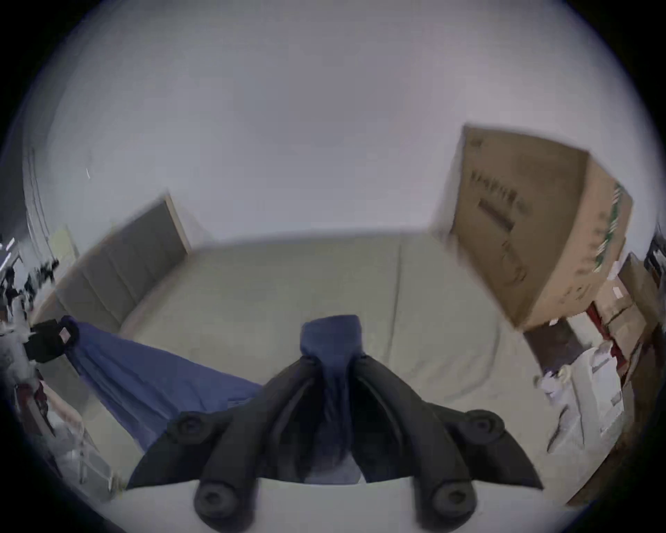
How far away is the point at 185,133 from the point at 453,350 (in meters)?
1.40

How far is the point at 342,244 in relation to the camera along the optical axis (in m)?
0.95

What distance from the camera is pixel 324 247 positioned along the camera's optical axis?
958mm

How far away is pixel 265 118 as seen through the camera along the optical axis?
64.3cm

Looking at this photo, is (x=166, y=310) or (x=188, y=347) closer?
(x=188, y=347)

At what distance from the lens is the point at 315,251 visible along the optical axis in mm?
958

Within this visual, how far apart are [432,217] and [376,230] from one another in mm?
284

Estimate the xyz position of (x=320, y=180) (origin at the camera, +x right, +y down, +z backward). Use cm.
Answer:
(-5.3, -37.1, -79.6)

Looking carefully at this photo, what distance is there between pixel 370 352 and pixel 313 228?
0.64 m

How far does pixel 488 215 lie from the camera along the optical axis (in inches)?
20.43

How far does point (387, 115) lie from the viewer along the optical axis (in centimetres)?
61.6

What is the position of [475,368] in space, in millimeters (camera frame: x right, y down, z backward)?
(357, 254, -364)

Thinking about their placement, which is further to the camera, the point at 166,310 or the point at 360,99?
the point at 166,310

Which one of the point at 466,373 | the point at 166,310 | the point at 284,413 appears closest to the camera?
the point at 284,413

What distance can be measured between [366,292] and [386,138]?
617mm

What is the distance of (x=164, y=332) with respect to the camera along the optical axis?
0.57 meters

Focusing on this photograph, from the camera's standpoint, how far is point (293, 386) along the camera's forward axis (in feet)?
0.24

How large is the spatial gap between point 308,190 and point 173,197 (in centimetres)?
80.9

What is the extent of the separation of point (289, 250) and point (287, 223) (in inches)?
5.47

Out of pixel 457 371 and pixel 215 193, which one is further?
pixel 215 193

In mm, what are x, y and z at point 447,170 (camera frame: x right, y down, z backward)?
(515, -429, -718)

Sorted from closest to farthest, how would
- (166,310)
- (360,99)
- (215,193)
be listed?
1. (360,99)
2. (166,310)
3. (215,193)

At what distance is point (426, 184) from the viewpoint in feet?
2.51
